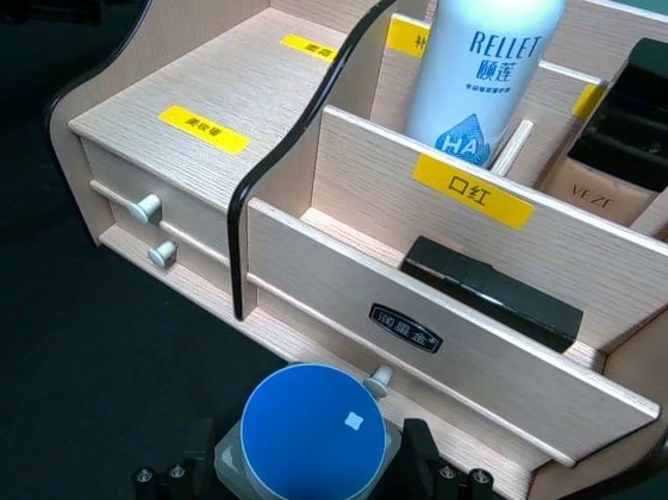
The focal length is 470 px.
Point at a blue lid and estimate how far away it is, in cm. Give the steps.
Position in the image: (314, 447)
Endpoints: (242, 435), (385, 435)
Size in the image = 385 - 242 = 143 px
Real size ≈ 5.1 cm
Distance from the camera = focal length × real size / size in the image = 470 × 5.1 / 143 = 16.8 cm
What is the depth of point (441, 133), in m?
0.198
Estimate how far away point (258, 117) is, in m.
0.241
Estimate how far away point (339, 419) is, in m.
0.173
